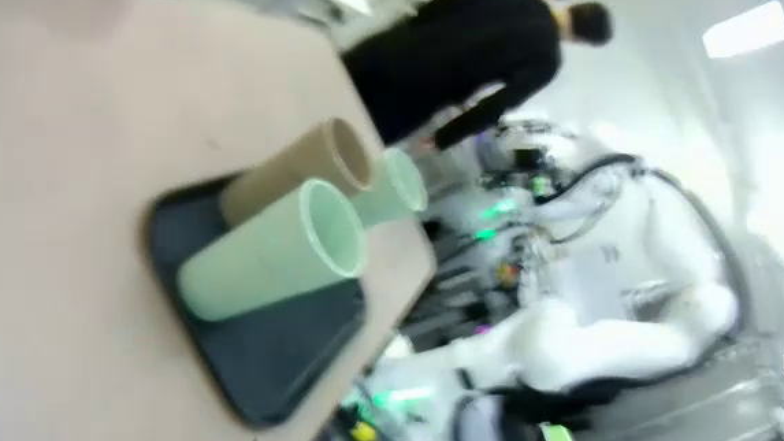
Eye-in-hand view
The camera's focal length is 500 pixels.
the location of the brown cup seen at 330,152 relative to the tray seen at 267,356, in camera left/right, up/down, forward/back: 73 mm right, 203 mm up and 65 mm back
From the tray seen at 267,356, the spot where the mint cup seen at 303,244 is lies, in the camera's frame, 60 mm right, 110 mm up and 150 mm back.
